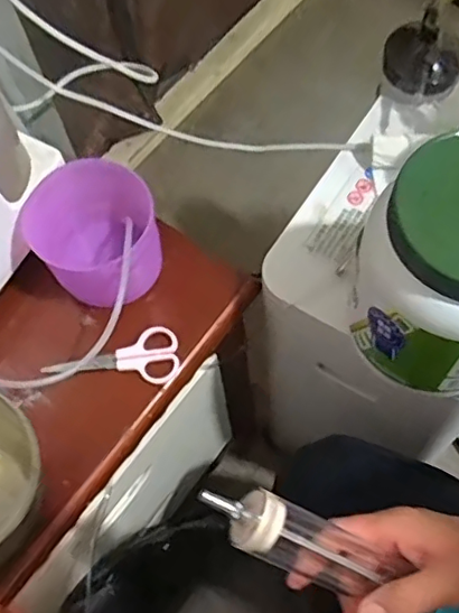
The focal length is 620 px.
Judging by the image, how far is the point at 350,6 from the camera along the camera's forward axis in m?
1.170

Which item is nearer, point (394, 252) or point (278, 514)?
point (278, 514)

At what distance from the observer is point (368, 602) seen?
33.4 cm

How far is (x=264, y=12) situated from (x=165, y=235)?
73.0cm

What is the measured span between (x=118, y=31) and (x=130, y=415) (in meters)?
0.763

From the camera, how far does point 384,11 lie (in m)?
1.152

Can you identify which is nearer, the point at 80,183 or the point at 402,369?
the point at 402,369

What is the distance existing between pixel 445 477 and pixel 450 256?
251 mm

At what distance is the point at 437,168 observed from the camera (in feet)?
1.351

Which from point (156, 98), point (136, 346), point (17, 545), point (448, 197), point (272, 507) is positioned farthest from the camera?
point (156, 98)

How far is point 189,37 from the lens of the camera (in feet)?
4.206

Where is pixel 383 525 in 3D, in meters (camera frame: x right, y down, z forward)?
(0.095, 0.135, 0.364)

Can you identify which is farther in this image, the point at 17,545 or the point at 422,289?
the point at 17,545

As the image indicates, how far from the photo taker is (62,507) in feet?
1.660

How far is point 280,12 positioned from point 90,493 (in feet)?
3.110

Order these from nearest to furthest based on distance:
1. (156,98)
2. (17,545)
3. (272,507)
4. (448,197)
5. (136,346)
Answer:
(272,507)
(448,197)
(17,545)
(136,346)
(156,98)

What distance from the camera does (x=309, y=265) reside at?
0.569 metres

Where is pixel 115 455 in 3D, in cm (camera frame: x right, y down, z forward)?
(-9.7, 13.0, 53.2)

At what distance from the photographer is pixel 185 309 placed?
0.576 m

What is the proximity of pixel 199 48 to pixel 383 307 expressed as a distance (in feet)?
3.259

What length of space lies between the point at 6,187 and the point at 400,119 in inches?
14.31

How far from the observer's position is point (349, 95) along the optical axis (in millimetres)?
1187

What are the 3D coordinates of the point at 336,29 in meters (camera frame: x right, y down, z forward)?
(0.191, -0.468, 1.174)
